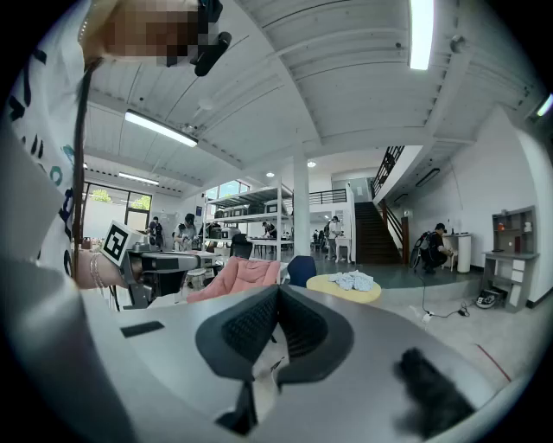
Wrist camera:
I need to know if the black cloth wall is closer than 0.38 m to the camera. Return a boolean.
I can't see the black cloth wall here.
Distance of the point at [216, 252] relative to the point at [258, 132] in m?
Approx. 2.7 m
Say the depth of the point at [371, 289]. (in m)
Approx. 0.8 m
